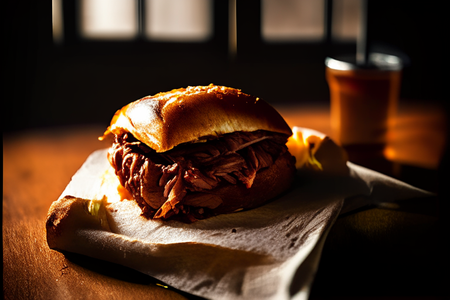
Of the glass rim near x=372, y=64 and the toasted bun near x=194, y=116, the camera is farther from the glass rim.
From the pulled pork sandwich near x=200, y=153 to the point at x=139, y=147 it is 5 cm.
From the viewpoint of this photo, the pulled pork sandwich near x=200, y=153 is 46 cm away.
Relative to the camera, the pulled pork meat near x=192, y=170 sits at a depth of 45 cm.
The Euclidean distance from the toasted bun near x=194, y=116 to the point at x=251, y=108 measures 5 cm.
